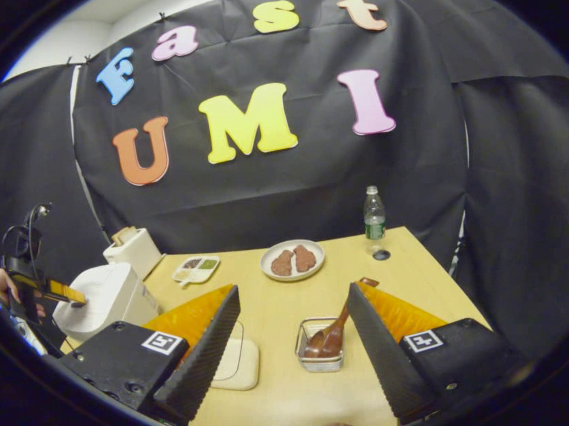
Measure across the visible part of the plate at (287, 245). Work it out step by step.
Real size ≈ 20.5 cm
Opposite edges: (259, 263), (324, 257)
Size in the image = √((324 − 259)² + (263 − 257)²) = 65 px
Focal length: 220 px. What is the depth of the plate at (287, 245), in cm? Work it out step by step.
Depth = focal length × real size / size in the image = 220 × 20.5 / 65 = 69.4 cm
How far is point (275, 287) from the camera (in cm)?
55.7
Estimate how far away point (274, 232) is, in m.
0.875
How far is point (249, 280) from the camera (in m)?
0.609
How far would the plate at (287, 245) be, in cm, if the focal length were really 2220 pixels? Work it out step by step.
Depth = focal length × real size / size in the image = 2220 × 20.5 / 65 = 700.2 cm
